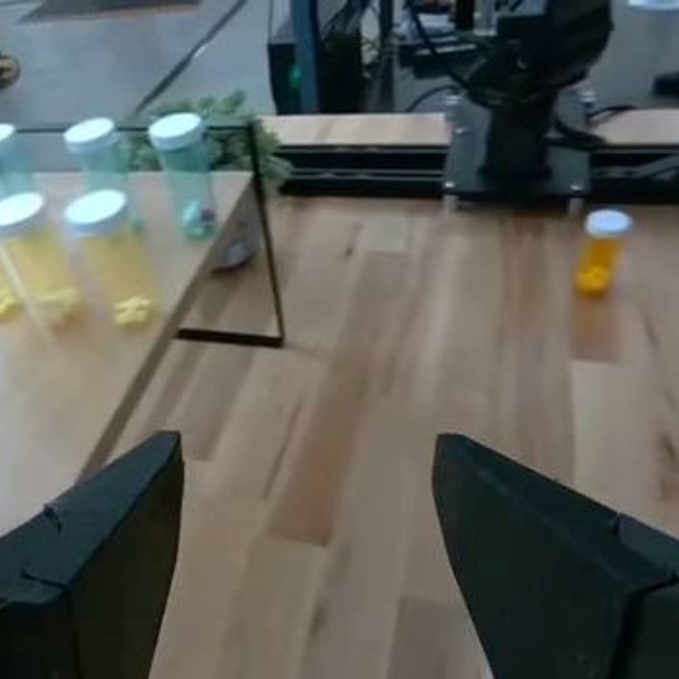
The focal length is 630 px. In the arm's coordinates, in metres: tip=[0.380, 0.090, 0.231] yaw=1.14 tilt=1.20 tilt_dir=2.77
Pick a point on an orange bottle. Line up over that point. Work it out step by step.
Orange bottle: at (602, 251)
Going straight down, the gripper lands: below the picture
Gap right in the picture ≈ 0.206 m
Gap up in the picture ≈ 0.319 m
Picture right, in the arm's axes = (cos(yaw), sin(yaw)) = (cos(1.14), sin(1.14)) = (0.418, 0.909)
Picture up, in the arm's axes = (-sin(yaw), cos(yaw)) = (-0.909, 0.418)
Move = gap right * picture right + gap up * picture up = 0.206 * (0.418, 0.909) + 0.319 * (-0.909, 0.418) = (-0.204, 0.321) m
Target = tip + move = (0.380, 0.090) + (-0.204, 0.321) = (0.176, 0.411) m
Length of the move = sqrt((-0.204)^2 + 0.321^2) = 0.380 m
Already lined up (within 0.02 m)? 0.380 >= 0.02, so no
